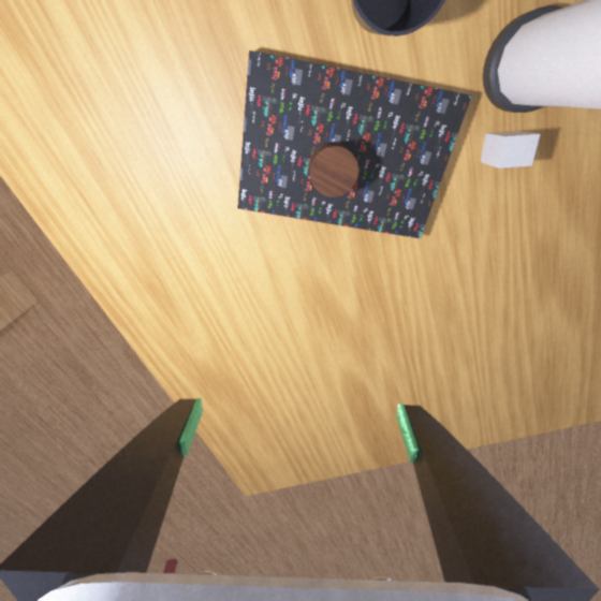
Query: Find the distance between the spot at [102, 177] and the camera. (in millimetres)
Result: 422 millimetres.
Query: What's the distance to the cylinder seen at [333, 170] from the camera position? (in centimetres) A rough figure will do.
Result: 35 centimetres.
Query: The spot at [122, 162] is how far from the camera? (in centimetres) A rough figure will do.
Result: 41 centimetres.
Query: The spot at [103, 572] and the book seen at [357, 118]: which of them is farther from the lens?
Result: The book seen at [357, 118].
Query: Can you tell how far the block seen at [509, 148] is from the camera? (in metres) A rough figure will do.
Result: 0.37 metres.
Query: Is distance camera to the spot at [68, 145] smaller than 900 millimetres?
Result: Yes.
